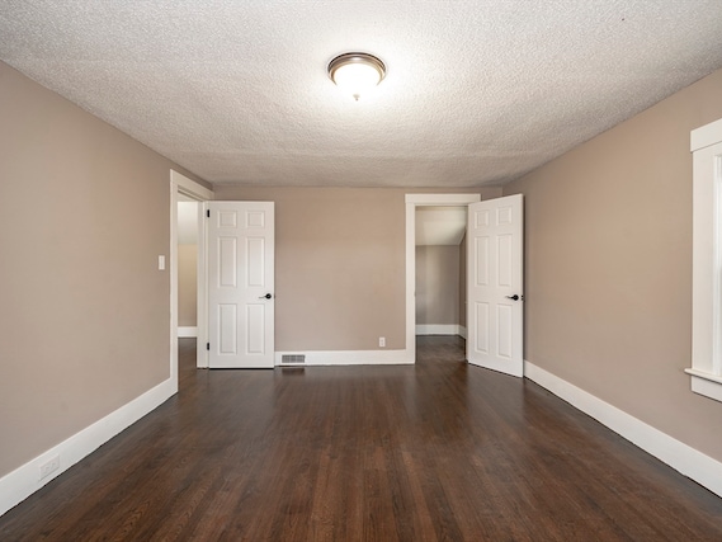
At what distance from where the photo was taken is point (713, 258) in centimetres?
182

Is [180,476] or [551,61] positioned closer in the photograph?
[551,61]

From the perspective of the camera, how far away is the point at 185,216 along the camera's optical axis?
229 inches

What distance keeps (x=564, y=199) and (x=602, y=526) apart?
2587mm

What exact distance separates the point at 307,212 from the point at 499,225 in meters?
2.36

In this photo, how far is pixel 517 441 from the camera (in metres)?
2.38

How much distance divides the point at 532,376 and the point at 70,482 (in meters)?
3.89

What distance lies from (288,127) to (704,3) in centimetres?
232

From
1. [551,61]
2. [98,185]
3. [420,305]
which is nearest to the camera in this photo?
[551,61]

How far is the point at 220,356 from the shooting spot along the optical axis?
4.23 meters

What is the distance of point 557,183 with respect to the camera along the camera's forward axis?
327 cm

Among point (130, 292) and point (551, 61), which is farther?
point (130, 292)

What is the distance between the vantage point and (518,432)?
2.51m

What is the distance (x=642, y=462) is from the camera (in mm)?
2091

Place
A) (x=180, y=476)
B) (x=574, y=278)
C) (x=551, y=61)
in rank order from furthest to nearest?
(x=574, y=278) > (x=180, y=476) > (x=551, y=61)

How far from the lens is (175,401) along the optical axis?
3.23m

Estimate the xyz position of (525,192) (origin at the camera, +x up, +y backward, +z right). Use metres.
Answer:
(0.91, -3.88, 1.91)

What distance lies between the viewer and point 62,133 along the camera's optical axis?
86.4 inches

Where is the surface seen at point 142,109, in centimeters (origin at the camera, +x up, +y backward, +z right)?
(108, -236, -146)

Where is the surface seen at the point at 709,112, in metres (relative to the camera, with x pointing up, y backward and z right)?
(0.88, -1.84, 1.94)

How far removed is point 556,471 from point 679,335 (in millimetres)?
1121

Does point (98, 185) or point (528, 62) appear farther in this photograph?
point (98, 185)

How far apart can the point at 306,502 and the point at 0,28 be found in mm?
2645
